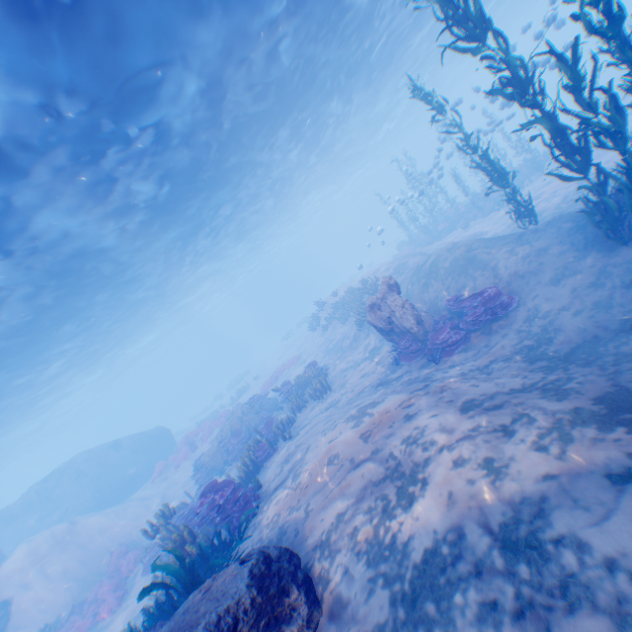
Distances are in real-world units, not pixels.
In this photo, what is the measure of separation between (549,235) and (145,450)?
32.1 m

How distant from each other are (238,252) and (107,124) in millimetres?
28973

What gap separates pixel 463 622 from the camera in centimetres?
290

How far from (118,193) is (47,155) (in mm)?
3797

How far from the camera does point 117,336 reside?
103 feet

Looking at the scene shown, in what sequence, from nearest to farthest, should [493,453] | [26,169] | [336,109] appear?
[493,453] < [26,169] < [336,109]

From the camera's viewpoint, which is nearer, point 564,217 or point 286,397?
point 564,217

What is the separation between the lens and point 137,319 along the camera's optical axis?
104 ft

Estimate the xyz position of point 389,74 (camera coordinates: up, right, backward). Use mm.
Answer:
(18994, 5788, -24859)

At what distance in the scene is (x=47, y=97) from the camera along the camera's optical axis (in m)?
8.15

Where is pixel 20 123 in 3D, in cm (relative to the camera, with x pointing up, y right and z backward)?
(499, -768, -821)

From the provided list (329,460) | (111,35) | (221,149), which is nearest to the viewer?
(329,460)

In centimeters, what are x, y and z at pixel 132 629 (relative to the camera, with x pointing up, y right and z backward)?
(-585, -342, -589)

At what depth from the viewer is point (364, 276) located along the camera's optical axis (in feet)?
76.4

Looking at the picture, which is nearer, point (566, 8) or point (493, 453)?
point (493, 453)

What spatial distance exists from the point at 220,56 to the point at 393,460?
13768 millimetres

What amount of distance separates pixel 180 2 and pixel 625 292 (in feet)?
43.1

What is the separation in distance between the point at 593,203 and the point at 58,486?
120 feet

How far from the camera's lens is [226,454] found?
17703 millimetres

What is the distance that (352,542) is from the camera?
14.8 feet

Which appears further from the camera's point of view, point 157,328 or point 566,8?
point 566,8

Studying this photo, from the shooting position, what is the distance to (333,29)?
1455cm

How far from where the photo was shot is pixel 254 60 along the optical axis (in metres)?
12.5
